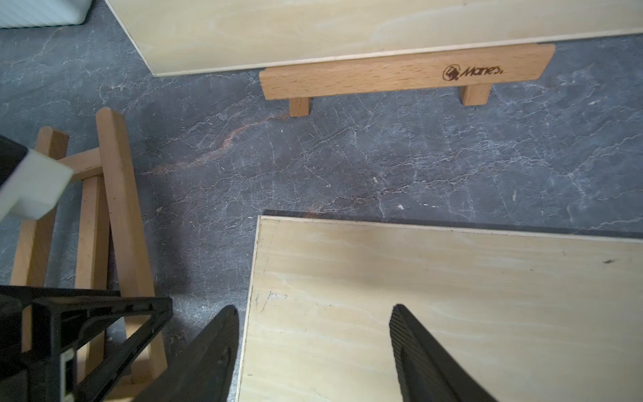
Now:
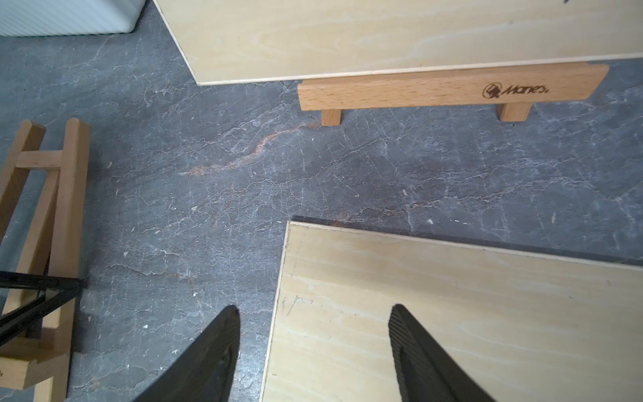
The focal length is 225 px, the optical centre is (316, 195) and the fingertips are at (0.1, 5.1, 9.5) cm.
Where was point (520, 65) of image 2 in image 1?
[477, 47]
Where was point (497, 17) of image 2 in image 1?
out of view
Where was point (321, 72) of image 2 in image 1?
[284, 59]
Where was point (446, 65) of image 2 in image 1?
[407, 49]
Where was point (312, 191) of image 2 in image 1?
[283, 184]
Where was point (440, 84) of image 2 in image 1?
[401, 67]
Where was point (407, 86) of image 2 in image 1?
[369, 71]
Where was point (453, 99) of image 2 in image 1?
[415, 83]
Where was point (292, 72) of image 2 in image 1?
[254, 60]
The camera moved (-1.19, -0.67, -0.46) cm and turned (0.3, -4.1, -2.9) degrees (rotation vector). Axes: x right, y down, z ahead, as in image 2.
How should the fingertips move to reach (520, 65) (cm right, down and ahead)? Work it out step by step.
Match in image 1: (477, 47)
Lens distortion: small, but non-square pixels can throw off triangulation
Depth by eye: about 15.3 cm
Right of the camera: about 14.0 cm
Down from the camera: about -8.3 cm
From the fingertips = (right, down, depth) - fingertips = (14.0, -8.3, 15.3) - (0.1, 5.1, 9.5) = (13.9, -13.4, 5.8) cm
Between the fingers? no
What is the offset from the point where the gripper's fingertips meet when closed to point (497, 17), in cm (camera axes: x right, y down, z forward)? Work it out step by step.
Match in image 1: out of view, so can't triangulate
Depth by eye: about 13.9 cm
Right of the camera: about 11.2 cm
Down from the camera: about -10.3 cm
From the fingertips = (right, down, depth) - fingertips = (11.2, -10.3, 13.9) - (0.1, 5.1, 9.5) = (11.1, -15.4, 4.4) cm
Between the fingers? no
